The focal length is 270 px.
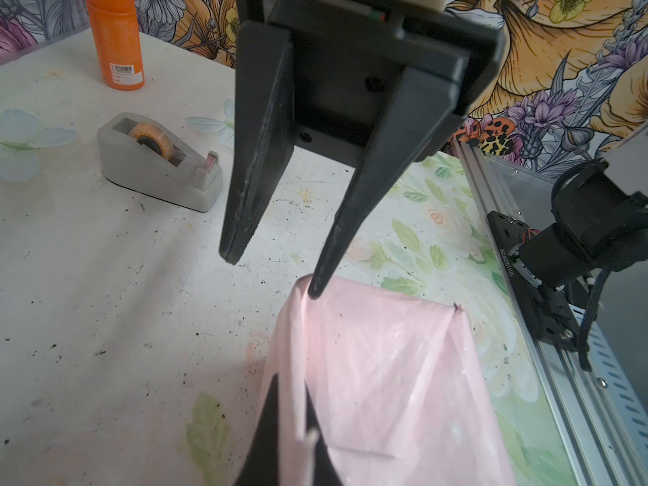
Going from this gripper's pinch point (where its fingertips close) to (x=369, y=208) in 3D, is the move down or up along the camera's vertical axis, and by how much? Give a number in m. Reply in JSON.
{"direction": "up", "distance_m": 0.059}

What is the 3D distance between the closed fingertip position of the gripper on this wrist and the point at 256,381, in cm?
13.5

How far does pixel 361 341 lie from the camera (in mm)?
114

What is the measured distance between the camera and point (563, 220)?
1.142ft

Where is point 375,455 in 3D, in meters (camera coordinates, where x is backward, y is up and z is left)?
(-0.094, -0.065, -0.016)

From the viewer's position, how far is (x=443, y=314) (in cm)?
13.4

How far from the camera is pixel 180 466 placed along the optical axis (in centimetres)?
16.8

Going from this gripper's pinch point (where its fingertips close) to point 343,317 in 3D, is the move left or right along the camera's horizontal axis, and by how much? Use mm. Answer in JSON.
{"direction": "right", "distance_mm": 21}

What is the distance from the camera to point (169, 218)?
26.2cm

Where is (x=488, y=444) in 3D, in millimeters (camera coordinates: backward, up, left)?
(-109, -67, -58)

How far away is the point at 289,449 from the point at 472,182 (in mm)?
569

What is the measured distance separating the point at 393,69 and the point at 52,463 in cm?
25.9

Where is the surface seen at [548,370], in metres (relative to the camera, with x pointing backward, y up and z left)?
(-0.339, -0.130, -0.242)

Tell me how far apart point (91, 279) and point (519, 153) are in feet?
2.559

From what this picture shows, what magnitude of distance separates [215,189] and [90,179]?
12.7 centimetres

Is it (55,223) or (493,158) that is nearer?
(55,223)

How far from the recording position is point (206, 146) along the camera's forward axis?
1.119 ft

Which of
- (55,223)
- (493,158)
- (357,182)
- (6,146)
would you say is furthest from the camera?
(493,158)

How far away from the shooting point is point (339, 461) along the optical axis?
0.293 feet

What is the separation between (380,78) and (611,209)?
13.49 inches

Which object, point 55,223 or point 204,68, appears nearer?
point 55,223

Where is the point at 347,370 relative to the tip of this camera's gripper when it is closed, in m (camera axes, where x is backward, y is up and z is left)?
(-0.011, 0.003, -0.021)

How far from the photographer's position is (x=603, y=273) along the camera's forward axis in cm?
35.5

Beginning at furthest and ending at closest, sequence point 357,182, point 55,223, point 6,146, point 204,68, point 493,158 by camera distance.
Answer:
point 493,158, point 204,68, point 6,146, point 55,223, point 357,182

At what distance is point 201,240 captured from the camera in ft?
0.859

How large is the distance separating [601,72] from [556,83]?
61 millimetres

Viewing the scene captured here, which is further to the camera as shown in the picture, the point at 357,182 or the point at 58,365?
the point at 58,365
